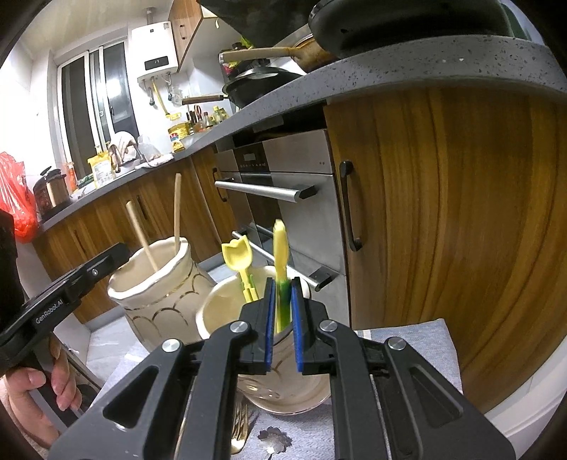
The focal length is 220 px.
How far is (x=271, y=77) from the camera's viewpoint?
0.718m

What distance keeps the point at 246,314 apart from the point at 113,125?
2.079 m

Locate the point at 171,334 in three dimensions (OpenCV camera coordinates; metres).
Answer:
(-0.080, 0.075, 0.132)

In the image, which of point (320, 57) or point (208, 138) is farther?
point (208, 138)

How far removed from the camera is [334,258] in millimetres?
445

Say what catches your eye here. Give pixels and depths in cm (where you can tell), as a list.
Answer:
- grey cloth (434, 347): 16.3 cm
- yellow-topped green utensil (282, 248): 12.2 cm
- wooden cabinet door (443, 212): 20.7 cm
- metal fork (241, 432)
- matching tulip-topped utensil (236, 253): 16.6 cm
- smaller cream jar (220, 311): 15.4 cm

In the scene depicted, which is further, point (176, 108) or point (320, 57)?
point (176, 108)

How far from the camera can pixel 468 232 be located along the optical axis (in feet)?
0.605

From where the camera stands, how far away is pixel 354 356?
0.061m

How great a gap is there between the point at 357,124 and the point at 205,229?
121.6cm

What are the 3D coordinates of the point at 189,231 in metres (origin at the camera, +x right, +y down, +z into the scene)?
(-0.565, -0.001, 1.263)

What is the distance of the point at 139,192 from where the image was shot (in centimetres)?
102.9

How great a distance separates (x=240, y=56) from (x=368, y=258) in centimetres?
53.8

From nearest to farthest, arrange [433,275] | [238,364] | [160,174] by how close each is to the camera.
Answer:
[238,364] → [433,275] → [160,174]

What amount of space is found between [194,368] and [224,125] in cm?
58.6

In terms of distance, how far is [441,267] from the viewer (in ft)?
0.770

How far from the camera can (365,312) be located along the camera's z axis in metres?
0.425

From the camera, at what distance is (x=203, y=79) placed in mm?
1285
